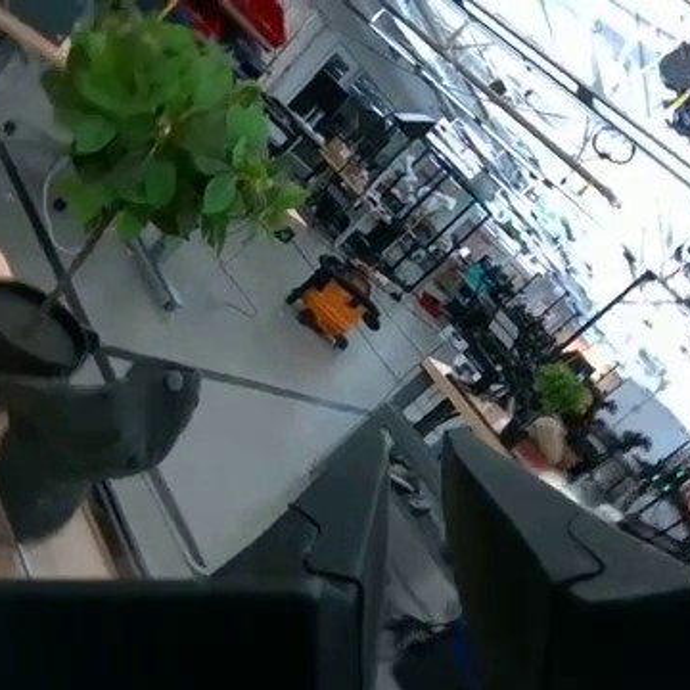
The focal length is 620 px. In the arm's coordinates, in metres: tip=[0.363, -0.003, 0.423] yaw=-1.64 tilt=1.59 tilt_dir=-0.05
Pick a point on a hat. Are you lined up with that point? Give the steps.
Hat: at (79, 432)
Going straight down, the gripper lands: below the picture
Gap right in the picture ~ -0.053 m
Gap up in the picture ~ 0.323 m
Picture right, in the arm's axes = (cos(yaw), sin(yaw)) = (cos(-1.64), sin(-1.64)) = (-0.069, -0.998)
Picture up, in the arm's axes = (-sin(yaw), cos(yaw)) = (0.998, -0.069)
Move = gap right * picture right + gap up * picture up = -0.053 * (-0.069, -0.998) + 0.323 * (0.998, -0.069) = (0.326, 0.031) m
New position = tip + move = (0.363, -0.003) + (0.326, 0.031) = (0.689, 0.028) m
Length of the move = sqrt(0.326**2 + 0.031**2) = 0.327 m
Lined up (within 0.02 m)? 0.327 >= 0.02, so no
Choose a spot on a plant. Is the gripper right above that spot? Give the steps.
Plant: at (165, 115)
Going straight down, the gripper lands: below the picture
Gap right in the picture ~ -0.160 m
Gap up in the picture ~ 0.405 m
Picture right, in the arm's axes = (cos(yaw), sin(yaw)) = (cos(-1.64), sin(-1.64)) = (-0.069, -0.998)
Picture up, in the arm's axes = (-sin(yaw), cos(yaw)) = (0.998, -0.069)
Move = gap right * picture right + gap up * picture up = -0.160 * (-0.069, -0.998) + 0.405 * (0.998, -0.069) = (0.415, 0.132) m
New position = tip + move = (0.363, -0.003) + (0.415, 0.132) = (0.778, 0.129) m
Length of the move = sqrt(0.415**2 + 0.132**2) = 0.435 m
Lined up (within 0.02 m)? 0.435 >= 0.02, so no
